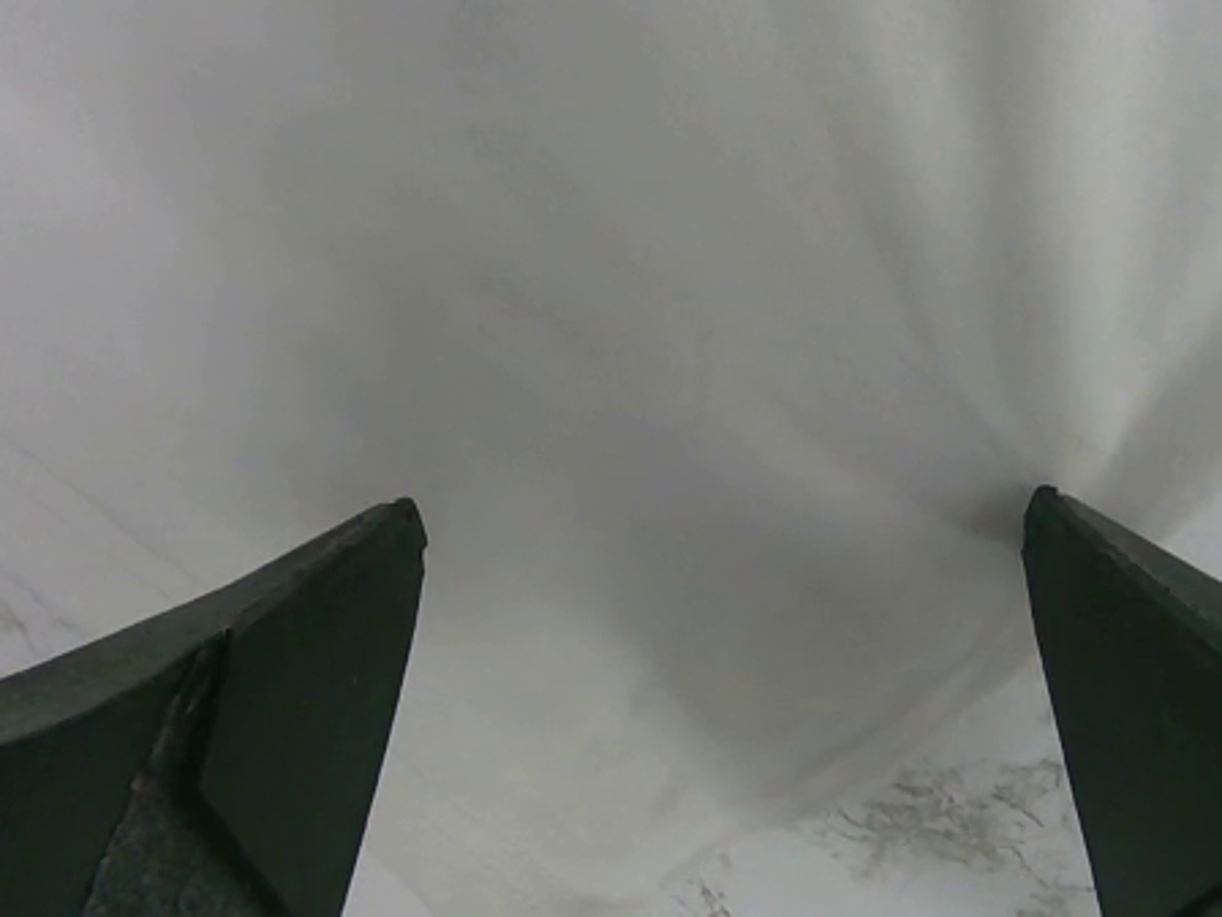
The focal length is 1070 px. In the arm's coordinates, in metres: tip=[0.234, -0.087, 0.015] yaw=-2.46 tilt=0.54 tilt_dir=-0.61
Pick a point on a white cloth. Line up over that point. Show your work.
White cloth: pixel (719, 159)
Spot straight below the gripper: (728, 502)
Offset right in the picture: about 0.000 m
Offset up in the picture: about 0.050 m
Picture right, in the arm's axes = (cos(yaw), sin(yaw)) = (cos(-2.46), sin(-2.46)) = (-0.777, -0.630)
Picture up, in the arm's axes = (-sin(yaw), cos(yaw)) = (0.630, -0.777)
Move = offset right * picture right + offset up * picture up = 0.000 * (-0.777, -0.630) + 0.050 * (0.630, -0.777) = (0.032, -0.039) m
Target = tip + move = (0.234, -0.087) + (0.032, -0.039) = (0.266, -0.126) m
Length of the move = sqrt(0.032^2 + (-0.039)^2) = 0.050 m
Already lined up (within 0.02 m)? 0.050 >= 0.02, so no
